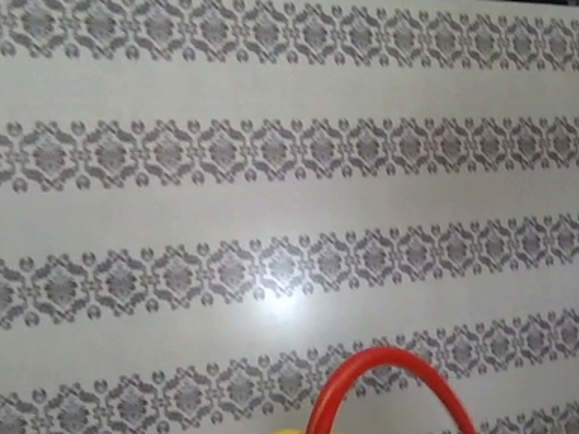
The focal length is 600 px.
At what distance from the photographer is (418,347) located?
2.429 feet

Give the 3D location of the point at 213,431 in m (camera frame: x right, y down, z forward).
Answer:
(-0.085, 0.241, 0.655)

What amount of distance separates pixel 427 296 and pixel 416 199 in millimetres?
123

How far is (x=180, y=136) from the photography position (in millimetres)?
652

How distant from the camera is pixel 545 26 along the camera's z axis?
31.83 inches

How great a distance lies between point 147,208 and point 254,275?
0.456 ft

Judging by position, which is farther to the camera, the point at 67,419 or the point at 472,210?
the point at 472,210

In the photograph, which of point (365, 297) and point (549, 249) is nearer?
point (365, 297)

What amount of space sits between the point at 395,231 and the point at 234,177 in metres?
0.21

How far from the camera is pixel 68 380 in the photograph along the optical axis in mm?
607

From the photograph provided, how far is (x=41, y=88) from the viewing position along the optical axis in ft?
1.99

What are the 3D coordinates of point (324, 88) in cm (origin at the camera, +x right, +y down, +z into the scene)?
(4.2, -15.1, 70.9)

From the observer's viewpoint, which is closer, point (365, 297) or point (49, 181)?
point (49, 181)

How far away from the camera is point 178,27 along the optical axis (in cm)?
65.5

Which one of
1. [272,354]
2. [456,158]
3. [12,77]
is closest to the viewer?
[12,77]

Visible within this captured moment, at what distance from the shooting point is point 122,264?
2.062 ft

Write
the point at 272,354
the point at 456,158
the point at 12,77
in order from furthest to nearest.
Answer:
the point at 456,158, the point at 272,354, the point at 12,77

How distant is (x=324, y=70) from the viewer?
709 millimetres

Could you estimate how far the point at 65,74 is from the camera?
61.5 centimetres

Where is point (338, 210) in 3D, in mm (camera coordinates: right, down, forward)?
(59, -8, 710)

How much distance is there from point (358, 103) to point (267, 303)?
0.863 ft

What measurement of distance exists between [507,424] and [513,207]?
29.4 centimetres

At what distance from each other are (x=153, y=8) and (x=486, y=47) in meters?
0.42
